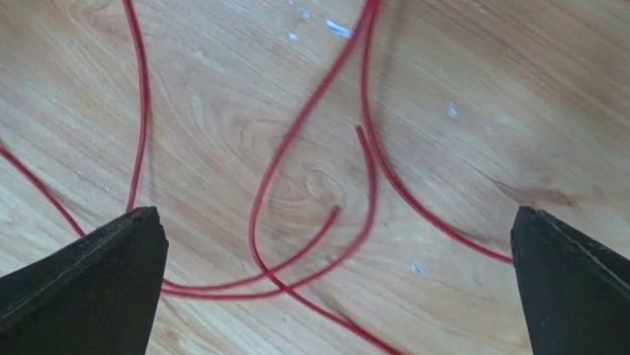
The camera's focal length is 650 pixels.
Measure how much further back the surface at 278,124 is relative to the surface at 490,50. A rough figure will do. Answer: 3 centimeters behind.
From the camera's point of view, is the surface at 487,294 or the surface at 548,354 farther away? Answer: That's the surface at 487,294.
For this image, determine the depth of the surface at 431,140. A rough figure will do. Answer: Its depth is about 18 centimeters.
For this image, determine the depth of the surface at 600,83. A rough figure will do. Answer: Estimated at 16 centimeters.
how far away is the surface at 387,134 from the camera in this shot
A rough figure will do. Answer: Roughly 19 centimeters from the viewpoint.
